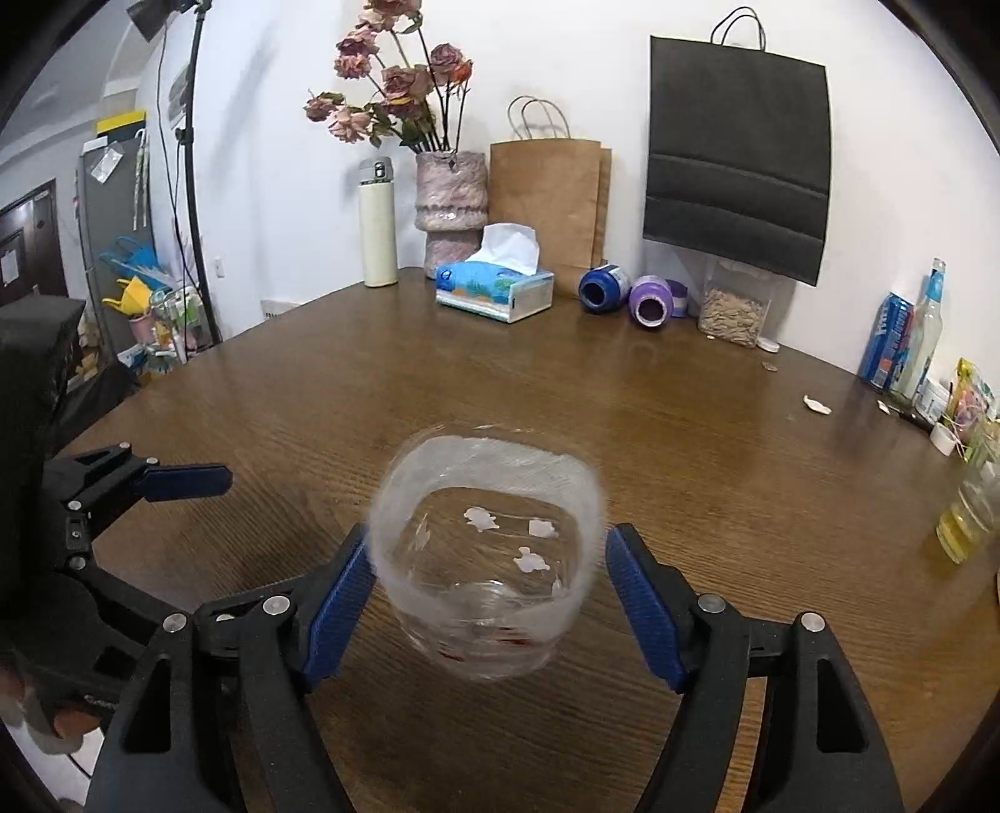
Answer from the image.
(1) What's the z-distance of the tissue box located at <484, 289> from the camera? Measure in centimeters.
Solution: 46.9 cm
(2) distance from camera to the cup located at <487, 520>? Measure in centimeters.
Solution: 21.7 cm
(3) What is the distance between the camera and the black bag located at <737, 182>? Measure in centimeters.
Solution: 34.0 cm
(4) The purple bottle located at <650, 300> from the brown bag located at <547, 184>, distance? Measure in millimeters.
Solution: 261 mm
